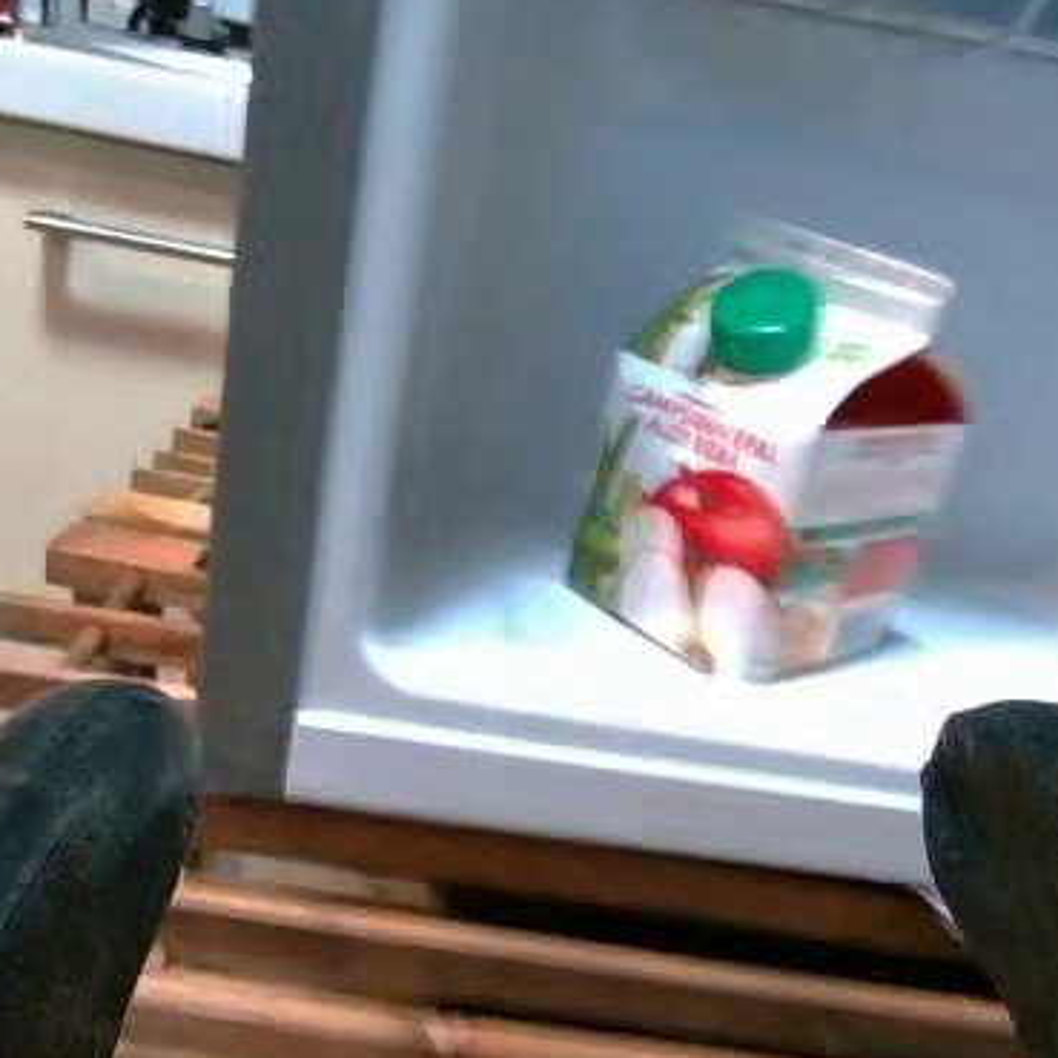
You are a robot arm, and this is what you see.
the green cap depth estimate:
29 cm.
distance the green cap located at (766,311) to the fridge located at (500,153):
12 cm.
